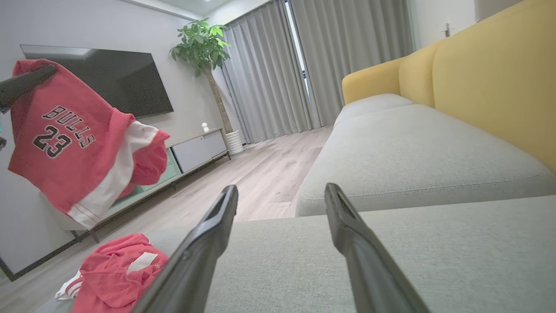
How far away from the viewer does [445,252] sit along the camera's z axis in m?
0.235

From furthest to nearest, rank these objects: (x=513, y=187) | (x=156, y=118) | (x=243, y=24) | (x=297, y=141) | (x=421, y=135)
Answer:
(x=243, y=24), (x=297, y=141), (x=156, y=118), (x=421, y=135), (x=513, y=187)

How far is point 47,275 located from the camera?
132.4 cm

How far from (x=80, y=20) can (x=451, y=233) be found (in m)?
3.129

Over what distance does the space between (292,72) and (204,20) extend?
1.420 metres

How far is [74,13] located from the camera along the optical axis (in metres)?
1.899

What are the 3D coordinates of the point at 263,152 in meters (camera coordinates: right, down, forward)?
(-0.208, -0.296, 2.979)

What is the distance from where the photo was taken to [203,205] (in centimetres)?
172.2

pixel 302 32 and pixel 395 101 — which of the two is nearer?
pixel 395 101

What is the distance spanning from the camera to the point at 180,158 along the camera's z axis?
2.335 metres

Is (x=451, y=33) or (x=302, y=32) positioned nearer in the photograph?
(x=451, y=33)

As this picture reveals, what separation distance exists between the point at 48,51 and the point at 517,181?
2852 millimetres

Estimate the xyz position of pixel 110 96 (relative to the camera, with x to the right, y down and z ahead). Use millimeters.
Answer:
(-1628, -756, 2033)

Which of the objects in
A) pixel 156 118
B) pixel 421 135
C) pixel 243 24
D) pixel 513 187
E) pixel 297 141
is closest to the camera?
pixel 513 187

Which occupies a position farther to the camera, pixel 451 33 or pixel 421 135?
pixel 451 33

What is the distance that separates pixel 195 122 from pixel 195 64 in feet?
2.689

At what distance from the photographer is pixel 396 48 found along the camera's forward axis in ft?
9.271

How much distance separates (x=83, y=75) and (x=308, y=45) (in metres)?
2.777

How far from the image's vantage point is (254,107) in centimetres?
383.6

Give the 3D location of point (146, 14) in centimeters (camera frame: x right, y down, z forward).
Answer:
(-165.8, -199.5, 259.9)

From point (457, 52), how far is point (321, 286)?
3.678 ft

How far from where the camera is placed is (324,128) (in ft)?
10.769

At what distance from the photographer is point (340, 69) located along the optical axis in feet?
10.382
